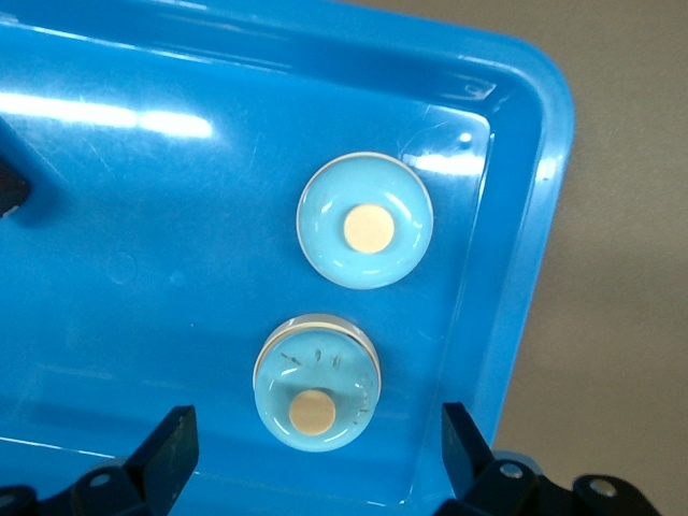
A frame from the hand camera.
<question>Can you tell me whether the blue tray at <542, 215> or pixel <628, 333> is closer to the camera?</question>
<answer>blue tray at <542, 215></answer>
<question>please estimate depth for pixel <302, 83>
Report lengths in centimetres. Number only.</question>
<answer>19.6</answer>
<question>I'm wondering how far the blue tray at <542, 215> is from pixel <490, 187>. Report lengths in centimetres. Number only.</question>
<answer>3.1</answer>
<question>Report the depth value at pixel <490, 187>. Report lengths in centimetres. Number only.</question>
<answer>19.8</answer>
